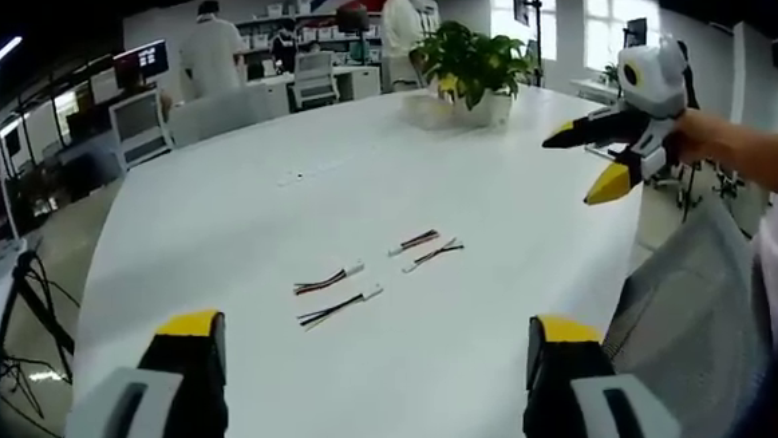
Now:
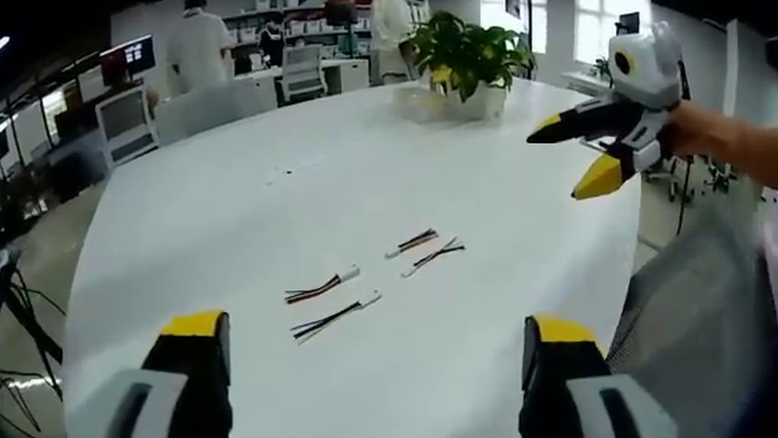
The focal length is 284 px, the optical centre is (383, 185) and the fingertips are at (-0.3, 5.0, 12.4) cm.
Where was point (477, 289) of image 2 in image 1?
[475, 286]
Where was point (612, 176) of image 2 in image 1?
[620, 182]
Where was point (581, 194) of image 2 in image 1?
[593, 200]
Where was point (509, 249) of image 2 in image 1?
[509, 250]
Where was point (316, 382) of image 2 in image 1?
[319, 366]
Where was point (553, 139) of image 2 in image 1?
[565, 146]
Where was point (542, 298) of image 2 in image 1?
[545, 298]
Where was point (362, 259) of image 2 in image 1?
[366, 256]
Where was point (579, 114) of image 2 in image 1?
[590, 122]
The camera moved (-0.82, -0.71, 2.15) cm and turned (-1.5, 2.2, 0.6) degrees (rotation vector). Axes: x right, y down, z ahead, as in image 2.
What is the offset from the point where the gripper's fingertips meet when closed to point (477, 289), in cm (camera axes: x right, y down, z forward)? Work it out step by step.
In image 1: (475, 286)
Lens distortion: small
Without the rotation = (475, 286) rotated by (1.5, -2.2, -0.6) degrees = (463, 276)
Parallax in x = 463 − 477 = -14 px
Pixels from centre = 463 − 383 = 80 px
Depth = (focal length × move right − pixels from centre × move ahead) / parallax = (284 × (-0.82) − 80 × 2.15) / (-14) = (-232.88 − 172) / (-14) = -404.88 / (-14) = 28.9 cm
Right of the camera ≈ 10.5 cm
Down from the camera ≈ 11.7 cm
From the fingertips = (right, down, depth) − fingertips = (10.5, 11.7, 28.9) − (-0.3, 5.0, 12.4) = (10.8, 6.7, 16.5) cm
Is that point where the fingertips would close? no
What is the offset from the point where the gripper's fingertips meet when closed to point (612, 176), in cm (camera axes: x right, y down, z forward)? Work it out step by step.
In image 1: (620, 182)
Lens distortion: too large to triangulate
Depth by eye ≈ 20.1 cm
Right of the camera ≈ 21.5 cm
Down from the camera ≈ -0.9 cm
From the fingertips = (right, down, depth) − fingertips = (21.5, -0.9, 20.1) − (-0.3, 5.0, 12.4) = (21.8, -5.9, 7.7) cm
Is that point where the fingertips would close? no
